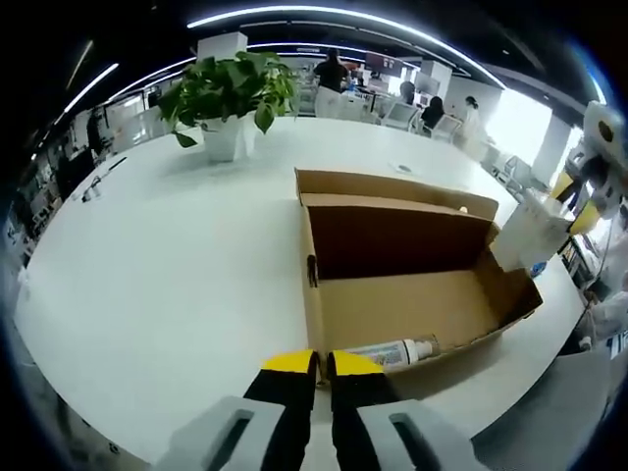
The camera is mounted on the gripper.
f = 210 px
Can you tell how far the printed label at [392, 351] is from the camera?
about 16.9 centimetres
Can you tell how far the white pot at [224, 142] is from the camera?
about 40.9 centimetres
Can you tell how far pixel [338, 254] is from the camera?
about 24.0 centimetres
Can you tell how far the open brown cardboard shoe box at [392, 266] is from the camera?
about 26.8 centimetres
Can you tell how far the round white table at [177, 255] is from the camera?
about 25.0 centimetres
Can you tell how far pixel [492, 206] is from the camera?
about 24.9 centimetres
